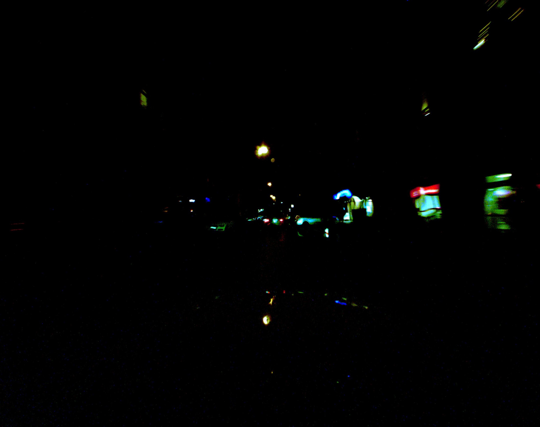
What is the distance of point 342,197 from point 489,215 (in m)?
22.6

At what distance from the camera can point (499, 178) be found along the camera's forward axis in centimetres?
974

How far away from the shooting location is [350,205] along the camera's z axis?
26800 millimetres

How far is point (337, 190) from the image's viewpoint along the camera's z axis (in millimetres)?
41838

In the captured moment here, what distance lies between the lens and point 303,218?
71.3 ft

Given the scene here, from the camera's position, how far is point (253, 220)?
41.2 metres

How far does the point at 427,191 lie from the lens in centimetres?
1431

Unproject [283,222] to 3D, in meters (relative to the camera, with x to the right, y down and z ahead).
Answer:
(0.97, 1.09, 21.03)

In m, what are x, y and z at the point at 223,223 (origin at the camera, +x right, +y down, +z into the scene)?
(-4.47, 0.99, 17.86)

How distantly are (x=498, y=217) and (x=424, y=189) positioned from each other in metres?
4.54

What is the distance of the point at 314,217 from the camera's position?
21.7m

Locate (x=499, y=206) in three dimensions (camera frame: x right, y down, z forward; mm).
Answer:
(11189, -308, 10006)

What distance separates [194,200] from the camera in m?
21.3

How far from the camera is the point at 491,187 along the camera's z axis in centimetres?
1011
